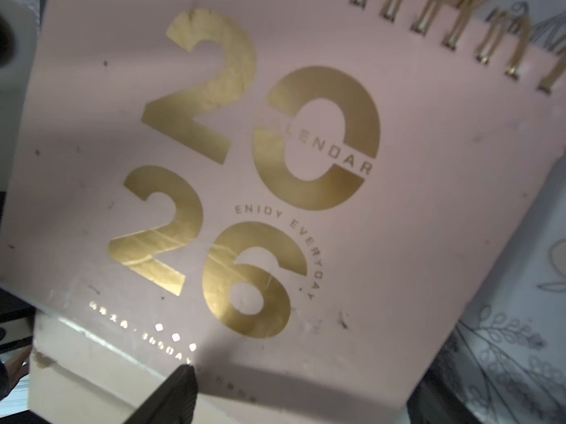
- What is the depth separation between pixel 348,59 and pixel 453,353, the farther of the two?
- The gap is 0.8 in.
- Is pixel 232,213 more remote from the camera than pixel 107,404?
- No
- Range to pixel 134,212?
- 3.5 in, roughly.
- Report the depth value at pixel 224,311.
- Looks like 3.5 in.
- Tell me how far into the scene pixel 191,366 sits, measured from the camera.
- It's roughly 3.7 in from the lens.
